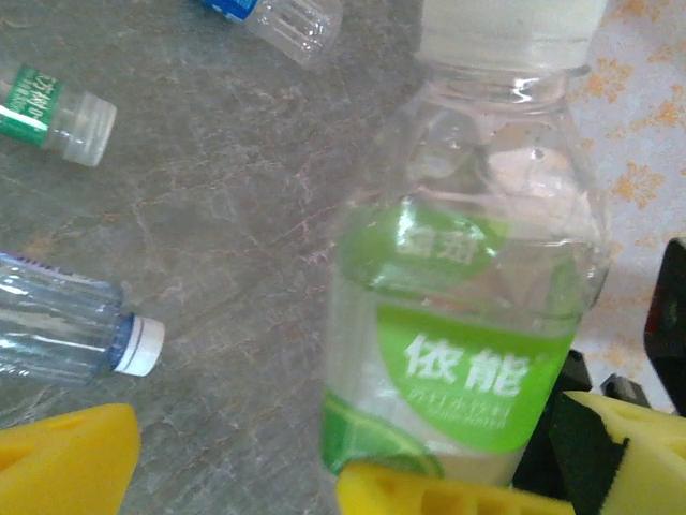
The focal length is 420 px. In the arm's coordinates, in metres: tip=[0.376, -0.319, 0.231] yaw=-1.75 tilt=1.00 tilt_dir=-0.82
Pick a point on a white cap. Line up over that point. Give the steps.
White cap: pixel (140, 346)
Where the gripper would land: (102, 396)
Gap right in the picture ≈ 0.004 m
Gap up in the picture ≈ 0.027 m
Picture right, in the arm's axes = (cos(yaw), sin(yaw)) = (cos(-1.75), sin(-1.75)) = (-0.178, -0.984)
Picture up, in the arm's axes = (-sin(yaw), cos(yaw)) = (0.984, -0.178)
Move = gap right × picture right + gap up × picture up = 0.004 × (-0.178, -0.984) + 0.027 × (0.984, -0.178) = (0.026, -0.009) m
Goal = tip + move = (0.376, -0.319) + (0.026, -0.009) = (0.402, -0.328) m
Distance to move = √(0.026² + (-0.009)²) = 0.028 m
Lined up before moving (within 0.02 m)? 0.028 ≥ 0.02, so no
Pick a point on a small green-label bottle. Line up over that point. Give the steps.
Small green-label bottle: pixel (54, 113)
Where the gripper would land: (102, 396)
Gap right in the picture ≈ -0.053 m
Gap up in the picture ≈ 0.144 m
Picture right, in the arm's axes = (cos(yaw), sin(yaw)) = (cos(-1.75), sin(-1.75)) = (-0.178, -0.984)
Picture up, in the arm's axes = (-sin(yaw), cos(yaw)) = (0.984, -0.178)
Move = gap right × picture right + gap up × picture up = -0.053 × (-0.178, -0.984) + 0.144 × (0.984, -0.178) = (0.151, 0.027) m
Goal = tip + move = (0.376, -0.319) + (0.151, 0.027) = (0.527, -0.292) m
Distance to move = √(0.151² + 0.027²) = 0.153 m
Lined up before moving (within 0.02 m)? 0.153 ≥ 0.02, so no
